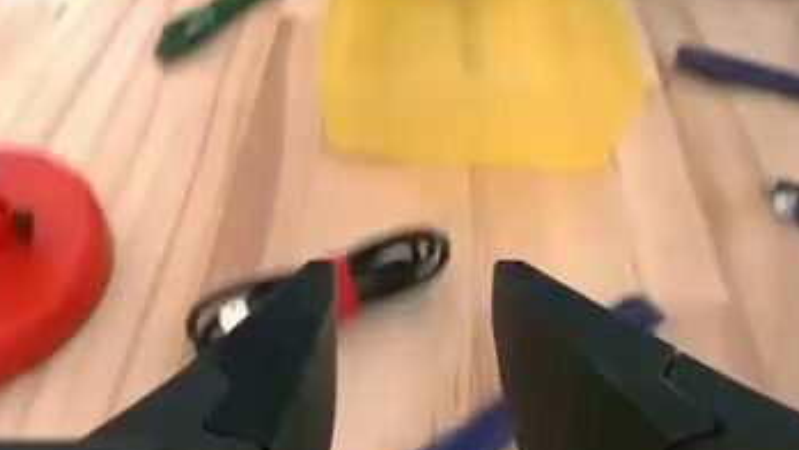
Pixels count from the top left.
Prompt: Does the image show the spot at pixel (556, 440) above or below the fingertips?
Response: The spot at pixel (556, 440) appears below the fingertips in the image.

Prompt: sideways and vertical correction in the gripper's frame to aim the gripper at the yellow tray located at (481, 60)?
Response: Move 8.0 centimetres to the right and 5.2 centimetres down.

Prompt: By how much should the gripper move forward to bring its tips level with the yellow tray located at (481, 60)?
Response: I'd say 43.2 centimetres.

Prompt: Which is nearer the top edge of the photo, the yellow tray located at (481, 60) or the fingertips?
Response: The yellow tray located at (481, 60) is nearer the top of the photo than the fingertips.

